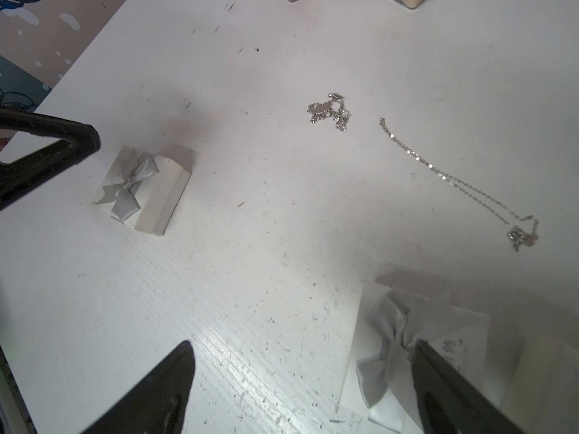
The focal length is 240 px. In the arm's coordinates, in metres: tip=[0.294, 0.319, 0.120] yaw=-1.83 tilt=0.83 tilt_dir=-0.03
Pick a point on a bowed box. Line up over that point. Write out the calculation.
Bowed box: pixel (168, 179)
Spot straight below the gripper: (337, 330)
Offset right in the image ≈ -0.176 m
Offset up in the image ≈ 0.136 m
Image right, in the arm's axes = (cos(yaw), sin(yaw)) = (cos(-1.83), sin(-1.83)) = (-0.256, -0.967)
Image up, in the arm's axes = (-sin(yaw), cos(yaw)) = (0.967, -0.256)
Move = offset right * image right + offset up * image up = -0.176 * (-0.256, -0.967) + 0.136 * (0.967, -0.256) = (0.177, 0.135) m
Target = tip + move = (0.294, 0.319) + (0.177, 0.135) = (0.471, 0.454) m
Distance to move = sqrt(0.177^2 + 0.135^2) = 0.223 m
Lined up before moving (within 0.02 m)? 0.223 >= 0.02, so no
